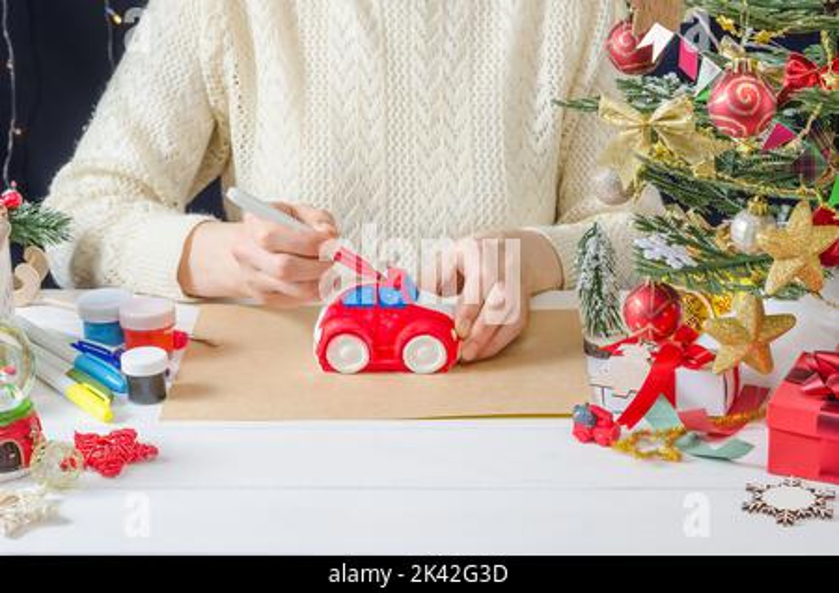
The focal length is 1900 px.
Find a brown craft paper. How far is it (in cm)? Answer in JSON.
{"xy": [301, 386], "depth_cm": 140.5}
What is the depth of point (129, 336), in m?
1.464
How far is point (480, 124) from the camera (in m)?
1.760
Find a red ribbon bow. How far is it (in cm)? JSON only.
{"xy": [662, 370], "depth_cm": 134.7}
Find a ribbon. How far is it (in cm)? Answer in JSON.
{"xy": [653, 129], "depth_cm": 128.9}
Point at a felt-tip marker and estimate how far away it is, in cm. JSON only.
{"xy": [299, 226], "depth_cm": 148.2}
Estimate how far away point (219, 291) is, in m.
1.581
